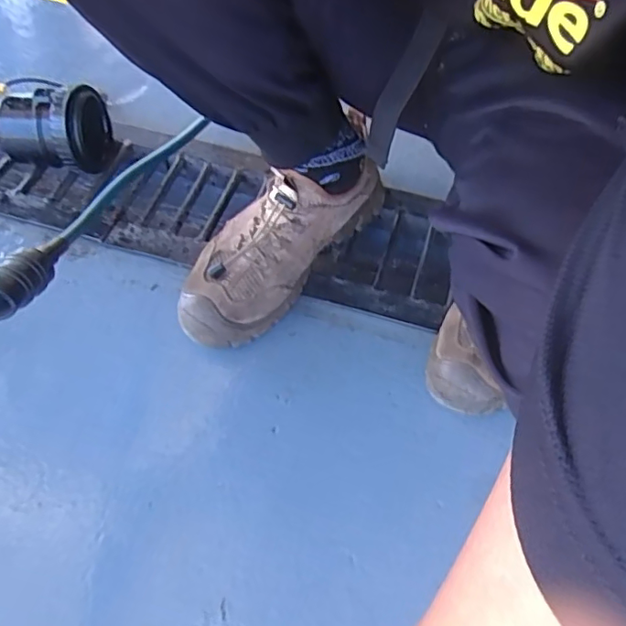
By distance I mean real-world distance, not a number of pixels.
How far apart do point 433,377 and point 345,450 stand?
0.110m

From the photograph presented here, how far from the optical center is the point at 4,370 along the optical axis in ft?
1.883

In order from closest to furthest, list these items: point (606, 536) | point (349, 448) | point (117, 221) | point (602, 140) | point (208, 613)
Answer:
1. point (606, 536)
2. point (602, 140)
3. point (208, 613)
4. point (349, 448)
5. point (117, 221)

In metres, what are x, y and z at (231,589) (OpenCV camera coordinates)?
(-0.068, 0.232, 0.457)

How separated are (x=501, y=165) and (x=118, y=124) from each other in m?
0.657

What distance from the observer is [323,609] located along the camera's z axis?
1.479 ft

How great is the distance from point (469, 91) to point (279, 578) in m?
0.406

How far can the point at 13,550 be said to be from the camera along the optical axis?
18.70 inches

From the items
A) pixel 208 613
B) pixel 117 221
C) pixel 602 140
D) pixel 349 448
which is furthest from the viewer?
pixel 117 221

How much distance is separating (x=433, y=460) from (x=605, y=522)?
42.0 cm

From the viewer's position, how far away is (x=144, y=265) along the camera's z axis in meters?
0.638

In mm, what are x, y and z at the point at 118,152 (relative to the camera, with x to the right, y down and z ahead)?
(-253, -209, 743)

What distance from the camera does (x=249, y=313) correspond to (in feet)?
1.821

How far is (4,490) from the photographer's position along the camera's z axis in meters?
0.507

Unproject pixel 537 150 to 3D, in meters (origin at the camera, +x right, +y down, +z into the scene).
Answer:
(0.086, -0.061, 0.211)

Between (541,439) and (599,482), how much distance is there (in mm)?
16

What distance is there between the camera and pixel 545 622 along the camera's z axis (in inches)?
4.59

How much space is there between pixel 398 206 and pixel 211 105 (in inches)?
12.74

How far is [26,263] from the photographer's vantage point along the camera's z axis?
0.449m

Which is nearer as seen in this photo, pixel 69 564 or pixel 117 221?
pixel 69 564

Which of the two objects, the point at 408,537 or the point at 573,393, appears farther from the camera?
the point at 408,537

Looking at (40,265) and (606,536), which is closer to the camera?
(606,536)

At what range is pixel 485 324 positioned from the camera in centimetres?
22.4
